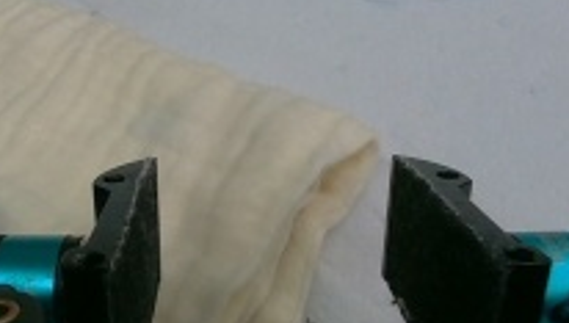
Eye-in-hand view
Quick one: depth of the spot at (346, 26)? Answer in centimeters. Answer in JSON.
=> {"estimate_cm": 18.4}
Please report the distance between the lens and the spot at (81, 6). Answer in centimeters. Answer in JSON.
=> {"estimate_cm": 19.2}
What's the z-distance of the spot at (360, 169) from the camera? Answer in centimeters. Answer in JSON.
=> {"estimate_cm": 14.7}
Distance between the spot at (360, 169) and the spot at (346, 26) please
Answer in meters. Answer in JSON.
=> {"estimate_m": 0.057}
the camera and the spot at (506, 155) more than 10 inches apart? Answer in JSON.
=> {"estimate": false}
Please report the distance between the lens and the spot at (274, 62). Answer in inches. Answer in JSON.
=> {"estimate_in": 7.0}
